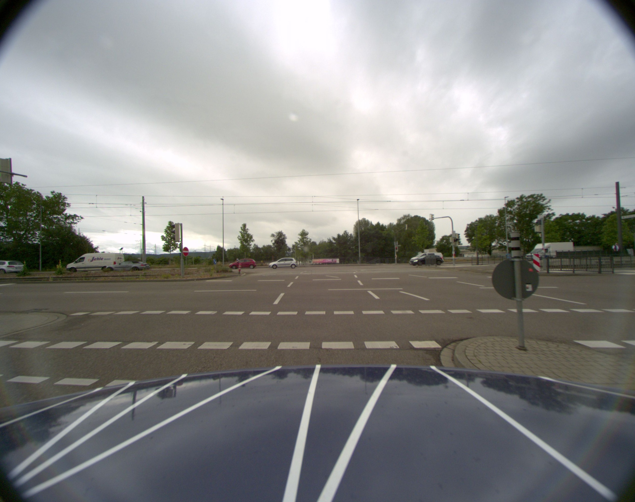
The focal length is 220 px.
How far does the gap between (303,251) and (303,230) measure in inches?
179

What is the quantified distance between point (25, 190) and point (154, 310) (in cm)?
4984

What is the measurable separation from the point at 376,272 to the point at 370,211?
575cm

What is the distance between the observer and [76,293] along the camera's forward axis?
10.3m

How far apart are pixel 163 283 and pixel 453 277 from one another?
56.8 ft

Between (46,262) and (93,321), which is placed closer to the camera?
(93,321)

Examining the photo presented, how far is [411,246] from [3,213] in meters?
82.5

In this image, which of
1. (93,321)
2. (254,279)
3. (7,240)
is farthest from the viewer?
(7,240)

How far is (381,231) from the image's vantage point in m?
79.4

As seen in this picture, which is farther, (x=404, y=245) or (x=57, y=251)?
(x=404, y=245)

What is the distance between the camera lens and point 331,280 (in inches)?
533

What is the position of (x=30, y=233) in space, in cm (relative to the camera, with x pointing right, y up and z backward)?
(-4645, 315, -3592)

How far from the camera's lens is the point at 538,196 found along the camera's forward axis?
54264 millimetres

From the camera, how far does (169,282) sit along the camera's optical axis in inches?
505

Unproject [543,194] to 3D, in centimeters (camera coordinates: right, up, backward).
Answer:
(5416, 1424, -5380)

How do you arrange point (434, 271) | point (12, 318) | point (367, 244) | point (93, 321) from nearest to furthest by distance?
point (93, 321), point (12, 318), point (434, 271), point (367, 244)

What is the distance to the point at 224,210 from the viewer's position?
132ft

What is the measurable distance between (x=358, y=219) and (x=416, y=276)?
2900 cm

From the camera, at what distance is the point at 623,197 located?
2455cm

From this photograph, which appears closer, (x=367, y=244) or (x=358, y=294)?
(x=358, y=294)

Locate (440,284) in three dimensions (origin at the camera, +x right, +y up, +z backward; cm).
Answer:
(604, -152, -1107)

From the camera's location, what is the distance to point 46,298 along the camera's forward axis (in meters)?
9.20

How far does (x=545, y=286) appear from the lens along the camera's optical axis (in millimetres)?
9903
